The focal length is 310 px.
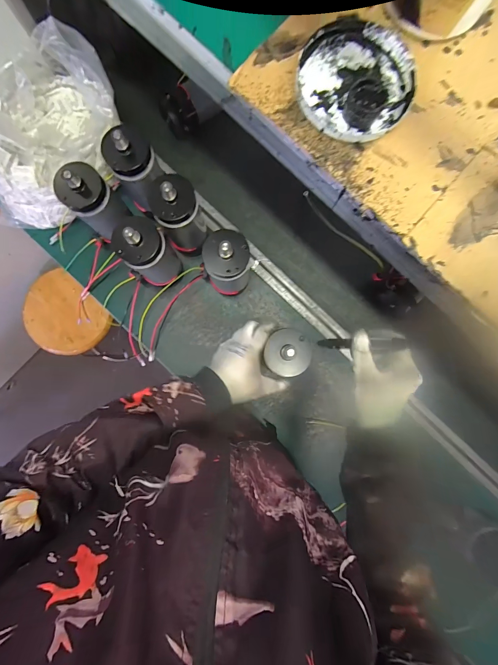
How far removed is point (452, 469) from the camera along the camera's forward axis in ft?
2.44

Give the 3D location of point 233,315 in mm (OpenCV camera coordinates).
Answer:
(-37, -38, 717)

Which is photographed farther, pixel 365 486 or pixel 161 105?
pixel 161 105

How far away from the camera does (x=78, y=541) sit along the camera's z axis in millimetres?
233

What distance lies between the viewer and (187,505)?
10.10 inches

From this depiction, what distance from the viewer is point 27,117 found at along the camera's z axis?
63.3 centimetres

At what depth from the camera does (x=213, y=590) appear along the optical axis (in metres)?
0.21

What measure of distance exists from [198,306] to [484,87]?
0.56 m

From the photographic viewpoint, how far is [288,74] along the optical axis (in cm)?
32.2

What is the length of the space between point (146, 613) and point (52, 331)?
0.98 meters

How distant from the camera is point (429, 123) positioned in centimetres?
32.8

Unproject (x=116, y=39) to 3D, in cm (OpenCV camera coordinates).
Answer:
(-29.4, -65.0, 69.0)

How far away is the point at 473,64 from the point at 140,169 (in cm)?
48.0

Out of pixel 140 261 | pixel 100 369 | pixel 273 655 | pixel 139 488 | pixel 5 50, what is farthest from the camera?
pixel 100 369

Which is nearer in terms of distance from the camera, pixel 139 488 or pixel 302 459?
pixel 139 488

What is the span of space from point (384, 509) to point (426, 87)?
0.48m

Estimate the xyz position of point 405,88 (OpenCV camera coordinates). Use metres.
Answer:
(0.166, -0.258, 0.328)

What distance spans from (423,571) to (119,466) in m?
0.36

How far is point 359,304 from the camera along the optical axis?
0.72 m

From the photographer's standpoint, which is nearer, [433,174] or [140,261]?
[433,174]

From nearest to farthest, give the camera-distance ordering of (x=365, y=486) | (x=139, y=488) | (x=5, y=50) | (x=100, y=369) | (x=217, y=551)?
(x=217, y=551), (x=139, y=488), (x=365, y=486), (x=5, y=50), (x=100, y=369)

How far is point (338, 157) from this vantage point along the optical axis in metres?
0.32

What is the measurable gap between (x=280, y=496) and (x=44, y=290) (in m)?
0.98
